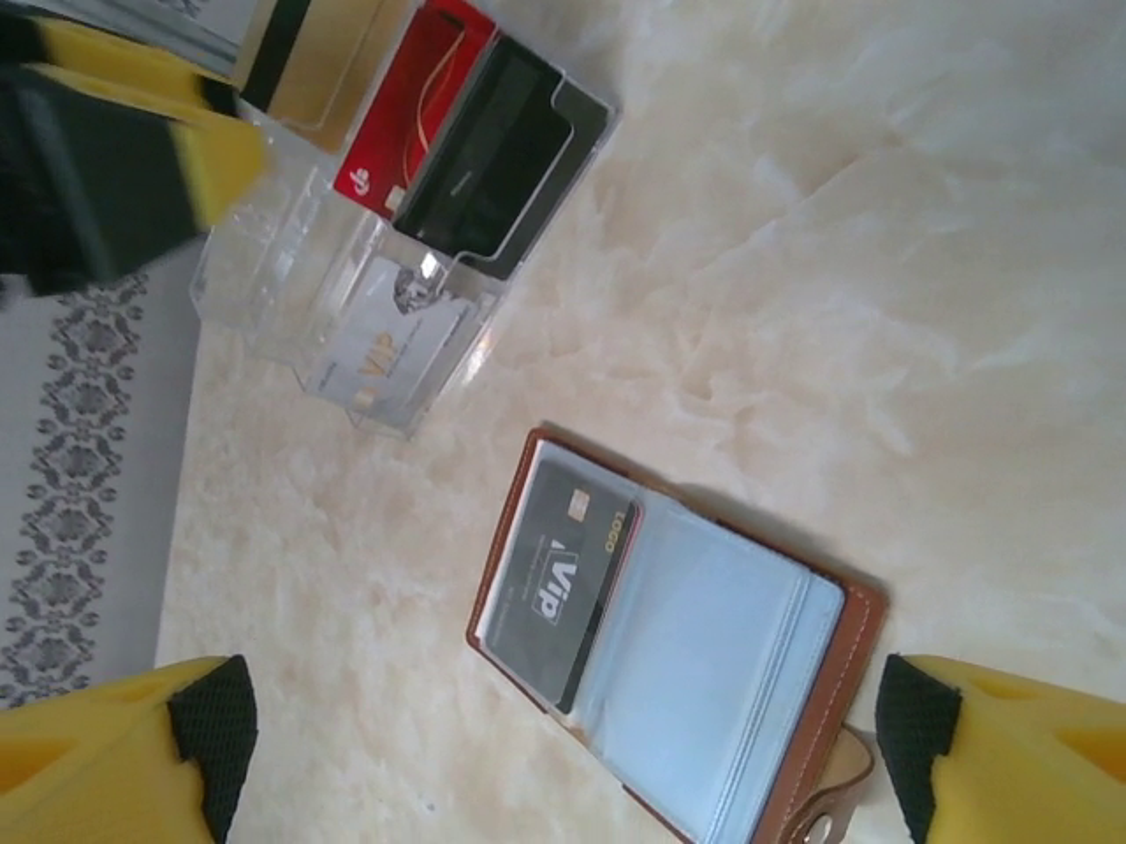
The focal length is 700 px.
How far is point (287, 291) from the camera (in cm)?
35.0
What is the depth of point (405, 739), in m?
0.347
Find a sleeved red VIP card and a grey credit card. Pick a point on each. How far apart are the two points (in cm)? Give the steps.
Sleeved red VIP card: at (447, 36), depth ≈ 27.8 cm
Grey credit card: at (576, 523), depth ≈ 26.8 cm
Offset in the image plane ≈ 20.2 cm
Depth offset = 27.8 − 26.8 = 1.0 cm
Total distance = √(offset in the image plane² + depth offset²) = √(20.2² + 1.0²) = 20.2 cm
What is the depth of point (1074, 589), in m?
0.165
